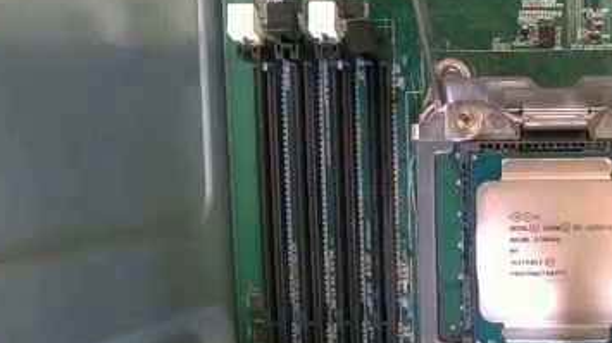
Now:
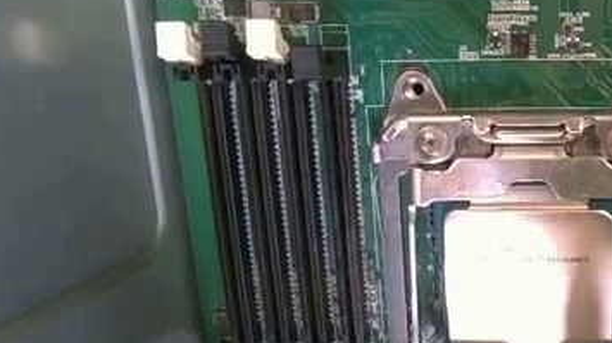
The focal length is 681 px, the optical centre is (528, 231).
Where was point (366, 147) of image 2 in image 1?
[404, 130]
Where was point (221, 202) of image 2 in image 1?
[266, 180]
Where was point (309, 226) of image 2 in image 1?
[348, 204]
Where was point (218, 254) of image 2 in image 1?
[257, 234]
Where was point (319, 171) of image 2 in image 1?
[360, 152]
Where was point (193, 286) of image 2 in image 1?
[230, 268]
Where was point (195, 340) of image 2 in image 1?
[227, 322]
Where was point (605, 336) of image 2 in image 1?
out of view
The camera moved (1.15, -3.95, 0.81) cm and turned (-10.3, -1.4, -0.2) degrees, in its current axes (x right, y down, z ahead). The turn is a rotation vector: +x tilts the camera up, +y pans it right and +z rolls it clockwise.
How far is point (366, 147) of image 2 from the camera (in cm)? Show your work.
In image 1: (404, 130)
Lens distortion: small
Corrected for the turn = (404, 130) rotated by (10.3, 1.4, 0.2) degrees = (417, 0)
Disparity in y = 0 − 147 = -147 px
Pixels from centre = 0 − 231 = -231 px
Depth = (focal length × move down − pixels from centre × move ahead) / disparity = (681 × (-3.95) − (-231) × 0.81) / (-147) = (-2689.95 − (-187.11)) / (-147) = -2502.84 / (-147) = 17.0 cm
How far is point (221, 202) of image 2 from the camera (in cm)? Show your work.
In image 1: (266, 180)
Lens distortion: small
Corrected for the turn = (266, 180) rotated by (10.3, 1.4, 0.2) degrees = (278, 54)
Disparity in y = 54 − 202 = -148 px
Pixels from centre = 54 − 231 = -177 px
Depth = (focal length × move down − pixels from centre × move ahead) / disparity = (681 × (-3.95) − (-177) × 0.81) / (-148) = (-2689.95 − (-143.37)) / (-148) = -2546.58 / (-148) = 17.2 cm
